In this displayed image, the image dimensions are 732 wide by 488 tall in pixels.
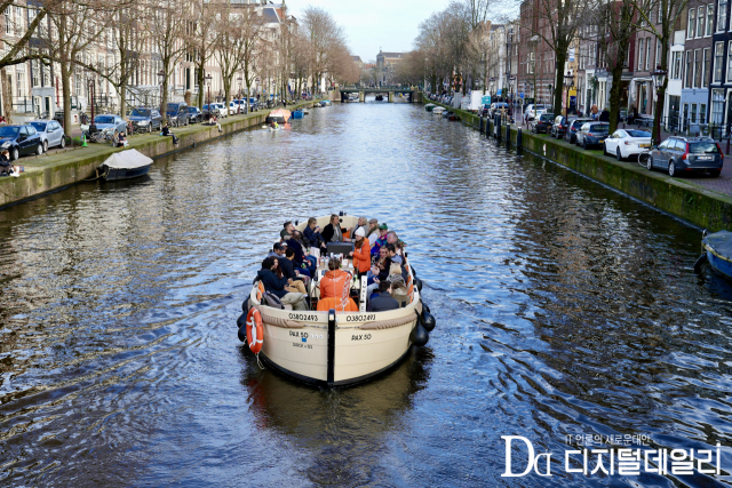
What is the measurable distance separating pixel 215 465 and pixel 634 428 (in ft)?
19.5

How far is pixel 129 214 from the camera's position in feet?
96.4

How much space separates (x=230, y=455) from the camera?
11.1 m

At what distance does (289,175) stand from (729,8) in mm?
28892

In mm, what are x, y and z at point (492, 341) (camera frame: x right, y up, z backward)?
(2433, -1871, -15789)

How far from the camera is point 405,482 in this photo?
10.4 metres

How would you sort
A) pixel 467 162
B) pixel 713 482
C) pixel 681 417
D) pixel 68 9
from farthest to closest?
pixel 467 162
pixel 68 9
pixel 681 417
pixel 713 482

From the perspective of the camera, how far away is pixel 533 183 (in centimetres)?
3884

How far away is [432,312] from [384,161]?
3200cm

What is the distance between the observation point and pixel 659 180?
3028 cm

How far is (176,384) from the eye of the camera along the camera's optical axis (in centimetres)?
1356

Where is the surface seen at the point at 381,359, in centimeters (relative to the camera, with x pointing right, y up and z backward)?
(26, -191, -1357)

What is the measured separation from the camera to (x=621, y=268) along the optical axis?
21.5m

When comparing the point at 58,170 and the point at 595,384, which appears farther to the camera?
the point at 58,170

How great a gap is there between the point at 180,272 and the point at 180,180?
19.5m

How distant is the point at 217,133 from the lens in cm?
6600

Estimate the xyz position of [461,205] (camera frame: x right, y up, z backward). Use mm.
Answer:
(3813, 1553, -32750)

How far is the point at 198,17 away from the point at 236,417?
60887 millimetres

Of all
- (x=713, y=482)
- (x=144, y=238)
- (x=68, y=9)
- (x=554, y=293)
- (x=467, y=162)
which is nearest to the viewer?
(x=713, y=482)

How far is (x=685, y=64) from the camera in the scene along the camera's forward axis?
2285 inches

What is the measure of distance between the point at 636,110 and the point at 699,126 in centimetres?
2094
